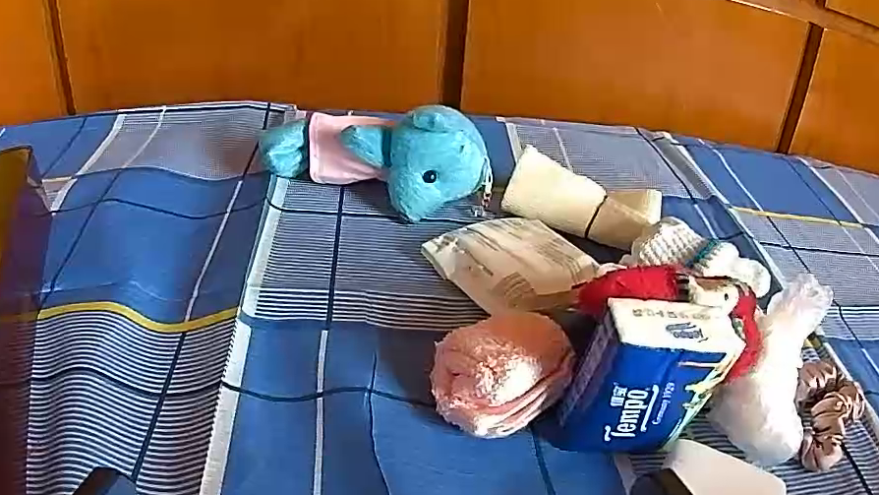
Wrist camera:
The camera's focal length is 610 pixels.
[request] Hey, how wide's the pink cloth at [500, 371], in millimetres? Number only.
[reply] 61
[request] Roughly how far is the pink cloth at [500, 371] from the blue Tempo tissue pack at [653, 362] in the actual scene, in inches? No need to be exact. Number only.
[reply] 2
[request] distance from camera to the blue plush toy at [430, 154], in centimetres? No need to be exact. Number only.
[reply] 36
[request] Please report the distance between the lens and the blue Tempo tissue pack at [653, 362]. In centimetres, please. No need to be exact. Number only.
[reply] 20
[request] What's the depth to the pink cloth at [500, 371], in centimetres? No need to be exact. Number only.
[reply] 23
